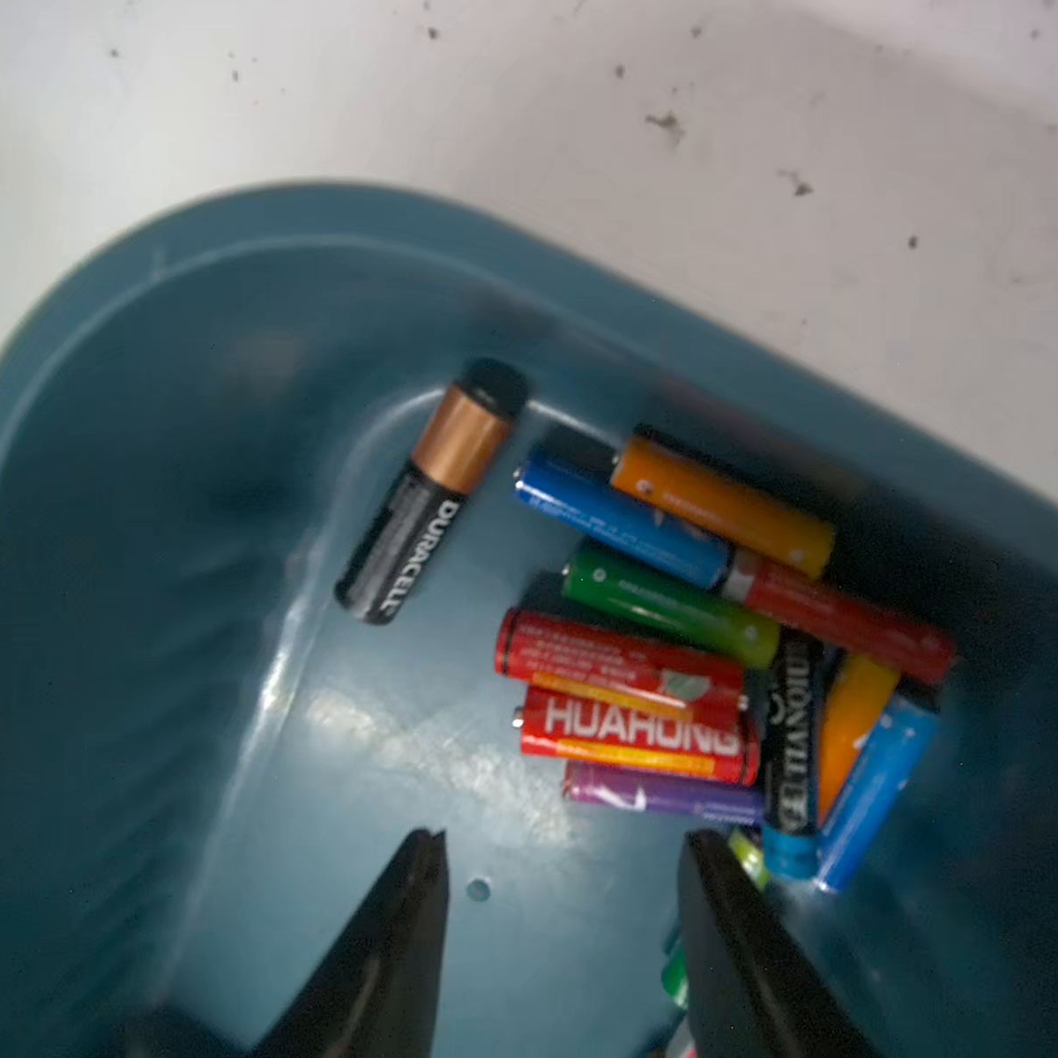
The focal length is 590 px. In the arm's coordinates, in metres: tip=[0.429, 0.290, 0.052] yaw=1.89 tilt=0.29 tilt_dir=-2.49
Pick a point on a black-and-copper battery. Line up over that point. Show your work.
Black-and-copper battery: at (468, 428)
Where the gripper would land: (562, 772)
Error right in the image ≈ -0.019 m
Error up in the image ≈ 0.064 m
Image right, in the arm's axes = (cos(yaw), sin(yaw)) = (cos(1.89), sin(1.89)) = (-0.314, 0.949)
Image up, in the arm's axes = (-sin(yaw), cos(yaw)) = (-0.949, -0.314)
Move = error right · image right + error up · image up = -0.019 · (-0.314, 0.949) + 0.064 · (-0.949, -0.314) = (-0.055, -0.038) m
New position = tip + move = (0.429, 0.290) + (-0.055, -0.038) = (0.374, 0.252) m
Length of the move = √((-0.055)² + (-0.038)²) = 0.067 m
Already lined up (within 0.02 m)? 0.067 ≥ 0.02, so no
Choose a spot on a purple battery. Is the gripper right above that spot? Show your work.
Purple battery: at (597, 784)
Where the gripper would land: (562, 772)
Error right in the image ≈ 0.007 m
Error up in the image ≈ -0.004 m
Image right, in the arm's axes = (cos(yaw), sin(yaw)) = (cos(1.89), sin(1.89)) = (-0.314, 0.949)
Image up, in the arm's axes = (-sin(yaw), cos(yaw)) = (-0.949, -0.314)
Move = error right · image right + error up · image up = 0.007 · (-0.314, 0.949) + (-0.004) · (-0.949, -0.314) = (0.002, 0.008) m
New position = tip + move = (0.429, 0.290) + (0.002, 0.008) = (0.431, 0.298) m
Length of the move = √(0.002² + 0.008²) = 0.008 m
Lined up (within 0.02 m)? 0.008 < 0.02, so yes
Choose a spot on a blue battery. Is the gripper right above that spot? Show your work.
Blue battery: at (632, 526)
Where the gripper would land: (562, 772)
Error right in the image ≈ 0.012 m
Error up in the image ≈ 0.047 m
Image right, in the arm's axes = (cos(yaw), sin(yaw)) = (cos(1.89), sin(1.89)) = (-0.314, 0.949)
Image up, in the arm's axes = (-sin(yaw), cos(yaw)) = (-0.949, -0.314)
Move = error right · image right + error up · image up = 0.012 · (-0.314, 0.949) + 0.047 · (-0.949, -0.314) = (-0.048, -0.003) m
New position = tip + move = (0.429, 0.290) + (-0.048, -0.003) = (0.381, 0.287) m
Length of the move = √((-0.048)² + (-0.003)²) = 0.048 m
Lined up (within 0.02 m)? 0.048 ≥ 0.02, so no
